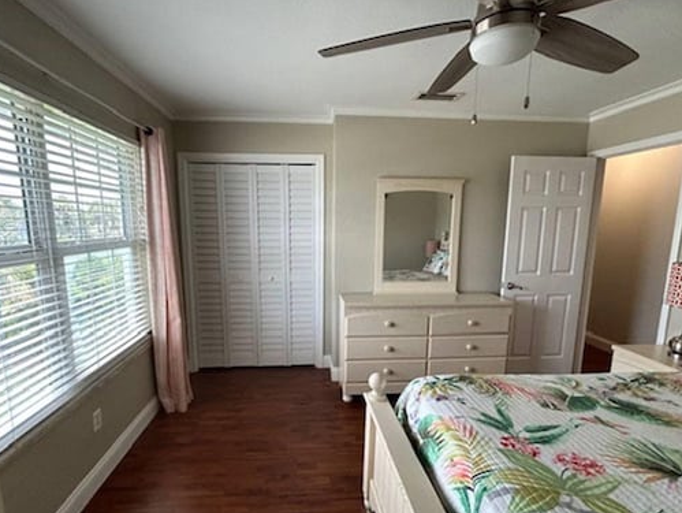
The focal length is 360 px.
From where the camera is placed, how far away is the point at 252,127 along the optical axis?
132 inches

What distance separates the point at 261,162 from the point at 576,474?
3142 millimetres

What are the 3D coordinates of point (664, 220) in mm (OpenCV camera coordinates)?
(3225, -339, 3716)

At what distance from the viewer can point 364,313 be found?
286cm

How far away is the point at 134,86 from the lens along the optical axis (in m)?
2.48

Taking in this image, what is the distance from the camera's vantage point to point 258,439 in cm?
239

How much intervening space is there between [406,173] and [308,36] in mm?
1588

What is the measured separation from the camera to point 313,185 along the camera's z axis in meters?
3.49

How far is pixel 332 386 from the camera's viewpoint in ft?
10.6

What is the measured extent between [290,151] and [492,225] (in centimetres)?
198

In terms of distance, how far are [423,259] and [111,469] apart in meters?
2.77

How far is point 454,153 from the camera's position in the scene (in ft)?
10.8

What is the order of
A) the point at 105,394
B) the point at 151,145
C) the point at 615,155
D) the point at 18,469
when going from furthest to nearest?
the point at 615,155 > the point at 151,145 > the point at 105,394 > the point at 18,469

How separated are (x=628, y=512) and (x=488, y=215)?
109 inches

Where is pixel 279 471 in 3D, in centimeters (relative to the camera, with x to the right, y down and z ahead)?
(-37, 129, 208)

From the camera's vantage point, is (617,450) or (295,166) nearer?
(617,450)

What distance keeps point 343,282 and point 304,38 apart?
1.92m

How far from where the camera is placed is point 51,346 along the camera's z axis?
5.28 ft

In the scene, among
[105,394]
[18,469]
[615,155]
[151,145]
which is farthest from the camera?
[615,155]

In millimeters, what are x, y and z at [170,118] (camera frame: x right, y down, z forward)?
(-1498, -1193, 3212)

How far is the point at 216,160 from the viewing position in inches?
132

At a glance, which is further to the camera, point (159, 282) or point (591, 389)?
point (159, 282)
